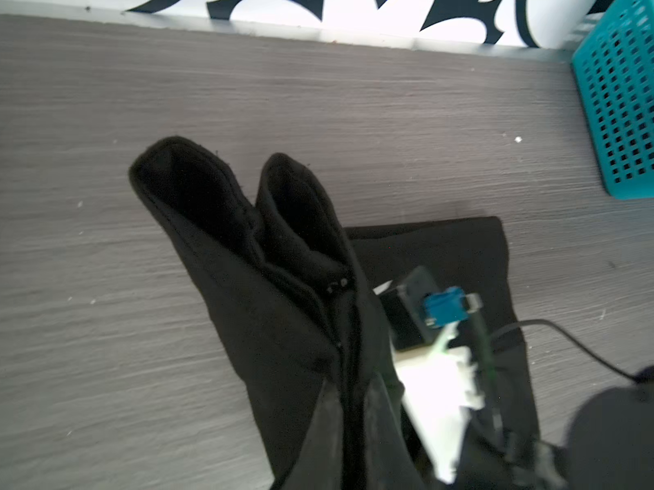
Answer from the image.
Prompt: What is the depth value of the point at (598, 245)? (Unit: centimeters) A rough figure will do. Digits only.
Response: 31

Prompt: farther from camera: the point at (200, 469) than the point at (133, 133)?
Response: No

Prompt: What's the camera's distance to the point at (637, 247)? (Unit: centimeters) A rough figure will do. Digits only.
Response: 31

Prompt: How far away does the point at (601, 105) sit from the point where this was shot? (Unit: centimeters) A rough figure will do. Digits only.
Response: 31

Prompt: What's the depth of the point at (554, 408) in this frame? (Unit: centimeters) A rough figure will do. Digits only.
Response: 26

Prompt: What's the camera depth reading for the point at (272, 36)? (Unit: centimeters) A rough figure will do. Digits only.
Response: 29

